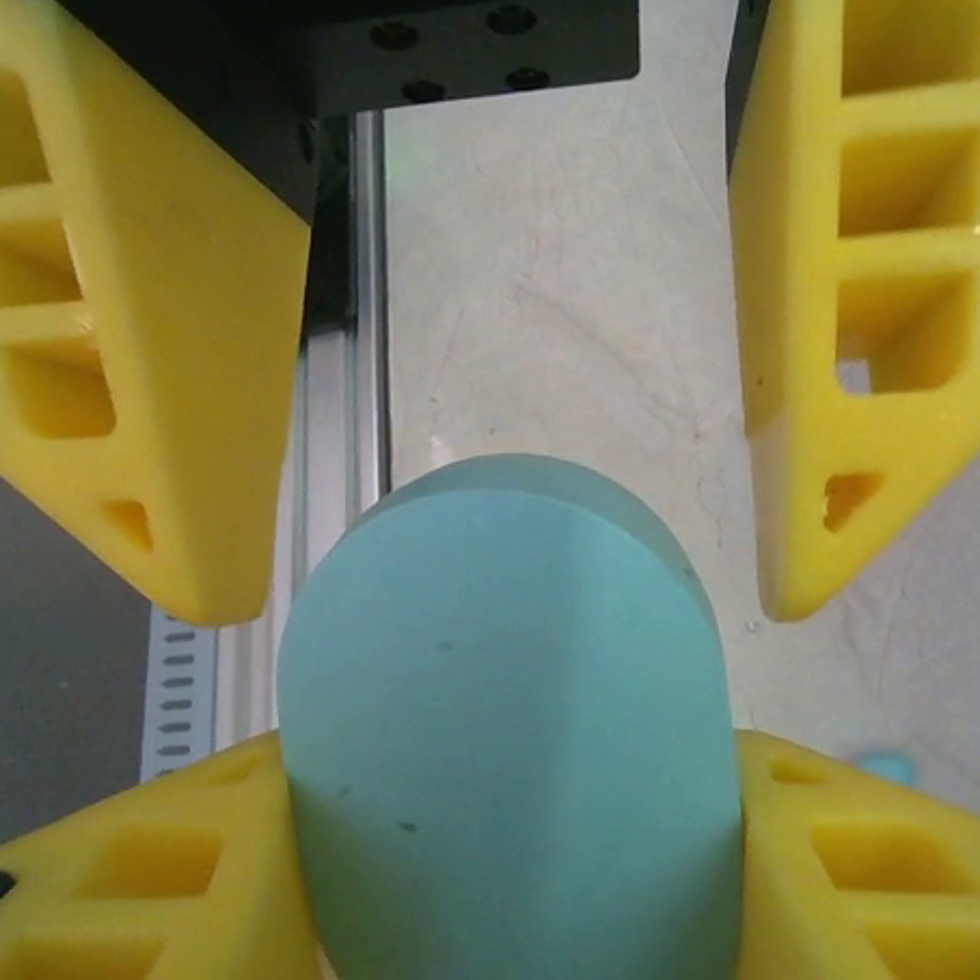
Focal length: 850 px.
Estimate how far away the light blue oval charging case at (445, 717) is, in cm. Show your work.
Physical size ≈ 3.8 cm
Edge pixels: (281, 717), (728, 717)
Apparent size = 728 − 281 = 447 px
Depth = focal length × physical size ÷ apparent size = 850 × 3.8 ÷ 447 = 7.2 cm
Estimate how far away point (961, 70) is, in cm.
6.8
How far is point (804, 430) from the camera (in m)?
0.07
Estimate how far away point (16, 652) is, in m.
0.46
